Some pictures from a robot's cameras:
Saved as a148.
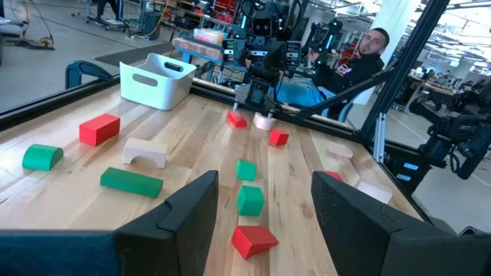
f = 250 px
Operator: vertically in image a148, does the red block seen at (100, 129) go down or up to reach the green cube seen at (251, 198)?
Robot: Down.
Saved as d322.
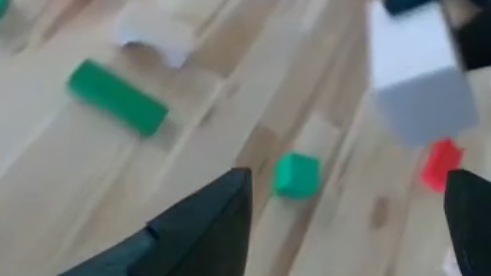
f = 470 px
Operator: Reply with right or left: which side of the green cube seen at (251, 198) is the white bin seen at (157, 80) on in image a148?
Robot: Left.
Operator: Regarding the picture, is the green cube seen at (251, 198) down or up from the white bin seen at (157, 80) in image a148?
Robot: Down.
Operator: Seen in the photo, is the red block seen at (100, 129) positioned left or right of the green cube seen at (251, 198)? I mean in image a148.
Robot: Left.
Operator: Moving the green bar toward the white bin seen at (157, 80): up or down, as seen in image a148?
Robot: Up.
